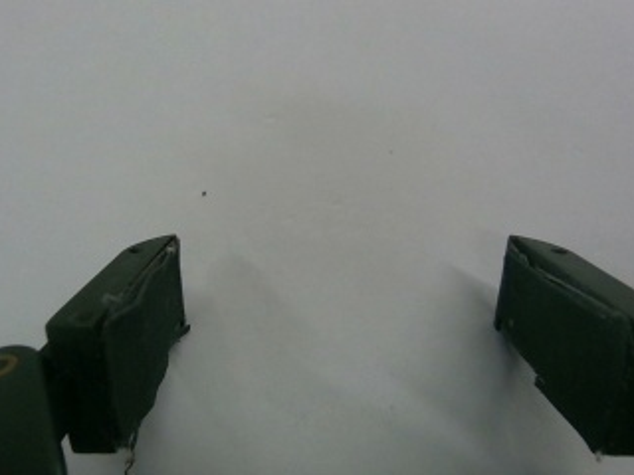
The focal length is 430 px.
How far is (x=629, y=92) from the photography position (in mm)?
146

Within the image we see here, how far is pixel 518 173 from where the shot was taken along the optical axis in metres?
0.129

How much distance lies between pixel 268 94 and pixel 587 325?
11.3 centimetres

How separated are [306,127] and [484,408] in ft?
0.301

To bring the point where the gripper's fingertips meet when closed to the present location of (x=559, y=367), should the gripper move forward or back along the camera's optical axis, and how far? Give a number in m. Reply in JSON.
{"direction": "back", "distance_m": 0.041}

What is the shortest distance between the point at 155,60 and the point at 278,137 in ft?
0.185

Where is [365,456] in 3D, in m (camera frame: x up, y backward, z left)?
(-0.047, -0.092, -0.010)

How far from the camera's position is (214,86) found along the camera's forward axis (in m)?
0.143

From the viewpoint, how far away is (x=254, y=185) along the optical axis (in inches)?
4.91

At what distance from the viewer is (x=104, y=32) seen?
0.155m

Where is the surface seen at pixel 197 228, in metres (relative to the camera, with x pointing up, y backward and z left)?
(0.002, -0.118, 0.033)

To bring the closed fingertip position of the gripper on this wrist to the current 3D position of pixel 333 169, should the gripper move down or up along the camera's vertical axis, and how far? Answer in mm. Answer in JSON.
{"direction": "up", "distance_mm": 27}

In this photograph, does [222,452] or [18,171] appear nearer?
[222,452]

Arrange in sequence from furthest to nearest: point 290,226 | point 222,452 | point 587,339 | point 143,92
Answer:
point 143,92 → point 290,226 → point 222,452 → point 587,339

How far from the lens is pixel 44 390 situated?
0.178ft

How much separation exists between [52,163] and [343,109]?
9.1 cm

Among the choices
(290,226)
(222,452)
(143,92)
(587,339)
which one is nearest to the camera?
(587,339)

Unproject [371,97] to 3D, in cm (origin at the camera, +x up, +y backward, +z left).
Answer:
(4.6, -14.2, -1.8)

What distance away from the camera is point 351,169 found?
0.128 meters

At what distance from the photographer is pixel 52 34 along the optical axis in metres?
0.154

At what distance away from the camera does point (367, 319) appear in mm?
107

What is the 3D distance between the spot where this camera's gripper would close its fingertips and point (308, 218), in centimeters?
1.6

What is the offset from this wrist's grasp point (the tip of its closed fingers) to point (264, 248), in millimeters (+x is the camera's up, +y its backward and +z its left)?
(4, -3, 20)

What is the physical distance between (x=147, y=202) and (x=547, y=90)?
5.27 inches

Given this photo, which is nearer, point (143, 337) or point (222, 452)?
point (143, 337)

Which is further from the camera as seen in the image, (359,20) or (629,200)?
(359,20)

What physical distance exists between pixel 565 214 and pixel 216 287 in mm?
98
